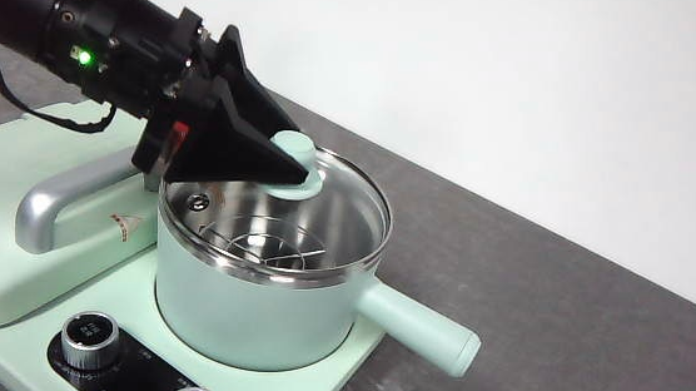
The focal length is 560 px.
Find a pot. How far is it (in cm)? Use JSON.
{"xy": [266, 275], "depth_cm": 32.5}
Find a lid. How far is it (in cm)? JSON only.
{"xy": [329, 207], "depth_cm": 42.6}
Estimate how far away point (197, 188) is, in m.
0.390
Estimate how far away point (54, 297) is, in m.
0.385
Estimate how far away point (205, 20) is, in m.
0.854
